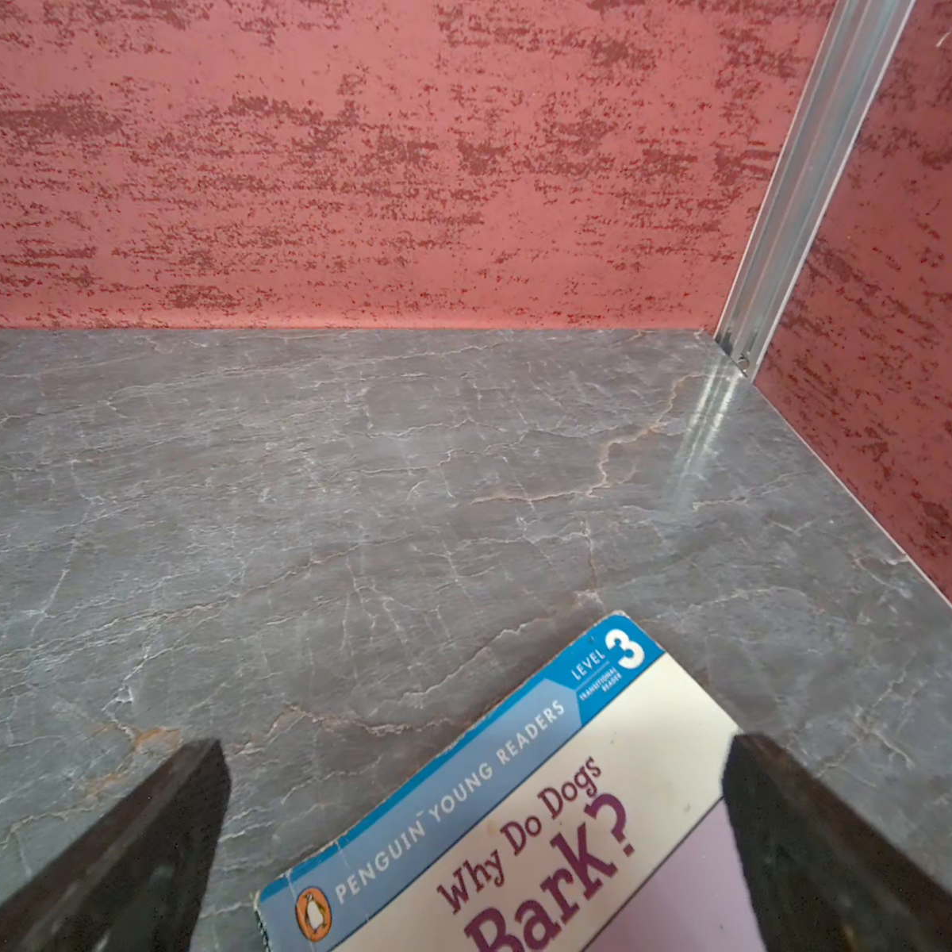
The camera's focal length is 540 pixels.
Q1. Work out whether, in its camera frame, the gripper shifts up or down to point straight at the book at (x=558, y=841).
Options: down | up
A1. down

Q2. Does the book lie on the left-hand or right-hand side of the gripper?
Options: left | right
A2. right

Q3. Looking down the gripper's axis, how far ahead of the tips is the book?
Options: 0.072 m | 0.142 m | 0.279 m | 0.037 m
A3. 0.037 m

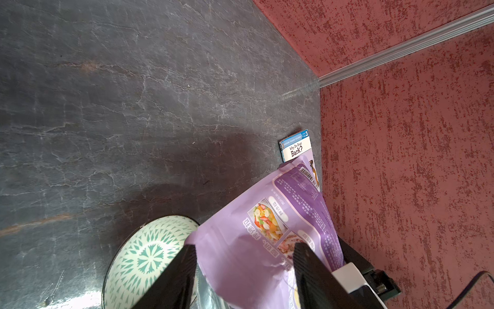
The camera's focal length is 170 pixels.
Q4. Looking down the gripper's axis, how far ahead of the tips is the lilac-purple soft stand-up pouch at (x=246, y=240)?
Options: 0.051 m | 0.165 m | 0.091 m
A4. 0.051 m

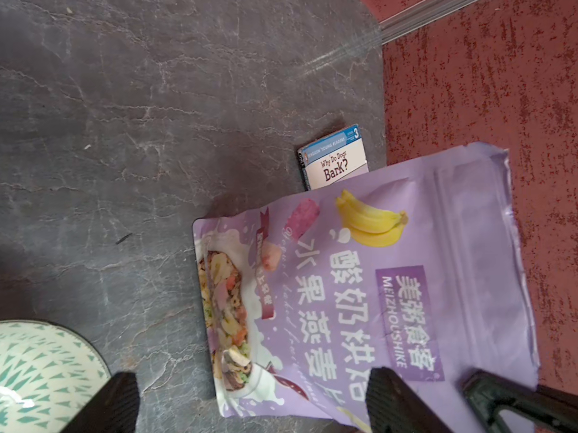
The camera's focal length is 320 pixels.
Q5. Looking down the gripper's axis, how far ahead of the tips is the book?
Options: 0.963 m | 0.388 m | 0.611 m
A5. 0.388 m

